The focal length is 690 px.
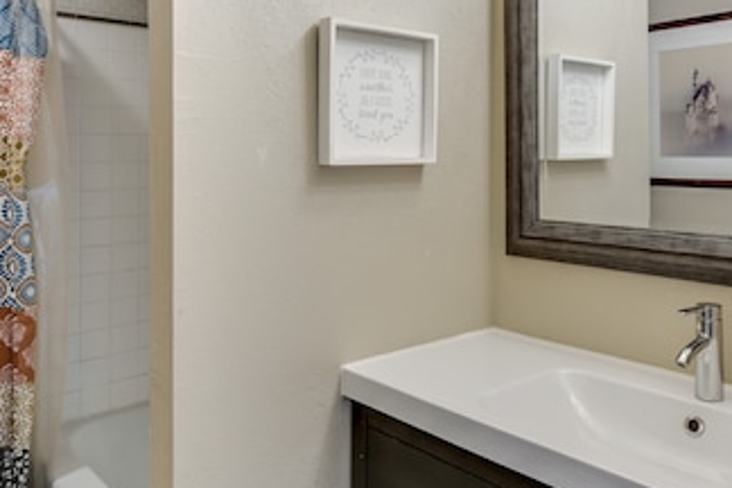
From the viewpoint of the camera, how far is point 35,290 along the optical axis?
7.41 feet

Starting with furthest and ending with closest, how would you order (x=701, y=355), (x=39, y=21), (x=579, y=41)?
(x=39, y=21) → (x=579, y=41) → (x=701, y=355)

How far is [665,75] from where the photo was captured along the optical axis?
1.40m

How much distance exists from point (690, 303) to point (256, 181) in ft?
3.06

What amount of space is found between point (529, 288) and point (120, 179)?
1728 mm

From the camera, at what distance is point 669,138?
1419 mm

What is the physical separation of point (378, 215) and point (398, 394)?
15.9 inches

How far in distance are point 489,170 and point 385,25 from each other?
0.50 m

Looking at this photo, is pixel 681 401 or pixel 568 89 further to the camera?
pixel 568 89

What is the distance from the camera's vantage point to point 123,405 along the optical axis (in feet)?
9.31

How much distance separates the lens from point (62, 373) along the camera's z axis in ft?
7.66

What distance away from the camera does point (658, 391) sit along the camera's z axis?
136cm

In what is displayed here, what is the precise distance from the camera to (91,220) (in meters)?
2.70

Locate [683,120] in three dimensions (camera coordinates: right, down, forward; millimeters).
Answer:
(672, -260, 1385)

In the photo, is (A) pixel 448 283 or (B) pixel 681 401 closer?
(B) pixel 681 401

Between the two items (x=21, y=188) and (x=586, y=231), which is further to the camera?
(x=21, y=188)

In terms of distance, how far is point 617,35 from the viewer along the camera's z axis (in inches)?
58.8

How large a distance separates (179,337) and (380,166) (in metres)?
0.55

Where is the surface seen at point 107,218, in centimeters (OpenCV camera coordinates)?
(-97, -11, 274)

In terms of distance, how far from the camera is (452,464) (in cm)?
130

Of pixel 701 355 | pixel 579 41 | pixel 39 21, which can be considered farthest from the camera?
pixel 39 21

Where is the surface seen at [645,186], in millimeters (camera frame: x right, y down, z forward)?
(621, -129, 1478)

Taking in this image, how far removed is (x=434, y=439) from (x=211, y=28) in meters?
0.88
